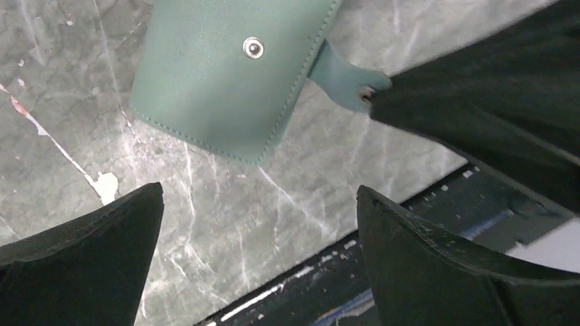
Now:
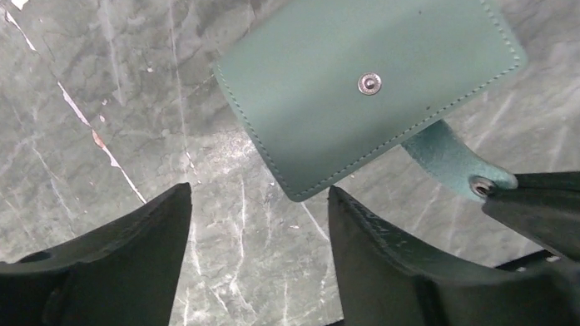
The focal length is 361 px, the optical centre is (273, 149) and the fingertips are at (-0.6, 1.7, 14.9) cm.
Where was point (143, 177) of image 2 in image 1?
[77, 143]
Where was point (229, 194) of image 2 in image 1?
[172, 150]
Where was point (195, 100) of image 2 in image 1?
[123, 52]
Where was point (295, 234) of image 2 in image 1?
[243, 183]
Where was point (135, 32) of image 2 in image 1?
out of view
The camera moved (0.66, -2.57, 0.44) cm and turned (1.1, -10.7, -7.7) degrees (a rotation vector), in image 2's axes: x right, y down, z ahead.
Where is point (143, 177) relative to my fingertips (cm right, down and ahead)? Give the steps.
In image 1: (77, 143)
Lens distortion: small
Without the rotation = (77, 143) rotated by (-1.1, 10.7, 7.7) degrees = (159, 130)
Disparity in y = 130 − 177 = -47 px
Pixels from centre = 130 − 149 = -19 px
Depth = (focal length × move down − pixels from centre × move ahead) ÷ disparity = (361 × (-2.57) − (-19) × 0.44) ÷ (-47) = (-927.77 − (-8.36)) ÷ (-47) = -919.41 ÷ (-47) = 19.6 cm
Right of the camera = (x − centre x) × depth ÷ focal length = (143 − 273) × 19.6 ÷ 361 = -7.1 cm
Down from the camera = (y − centre y) × depth ÷ focal length = (177 − 149) × 19.6 ÷ 361 = 1.5 cm
Offset = (right, down, depth) − fingertips = (-7.1, 1.5, 19.6) − (-0.6, 1.7, 14.9) = (-6.5, -0.2, 4.7) cm
If I closed now, would that point be between the fingertips? no
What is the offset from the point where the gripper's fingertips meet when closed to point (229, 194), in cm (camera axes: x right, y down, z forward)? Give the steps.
In image 1: (172, 150)
Lens distortion: small
Without the rotation = (172, 150) rotated by (-1.1, 10.7, 7.7) degrees = (242, 148)
Disparity in y = 148 − 194 = -46 px
Pixels from centre = 148 − 149 = -1 px
Depth = (focal length × move down − pixels from centre × move ahead) ÷ disparity = (361 × (-2.57) − (-1) × 0.44) ÷ (-46) = (-927.77 − (-0.44)) ÷ (-46) = -927.33 ÷ (-46) = 20.2 cm
Right of the camera = (x − centre x) × depth ÷ focal length = (229 − 273) × 20.2 ÷ 361 = -2.5 cm
Down from the camera = (y − centre y) × depth ÷ focal length = (194 − 149) × 20.2 ÷ 361 = 2.5 cm
Offset = (right, down, depth) − fingertips = (-2.5, 2.5, 20.2) − (-0.6, 1.7, 14.9) = (-1.9, 0.8, 5.3) cm
If I closed now, would that point be between the fingertips? no
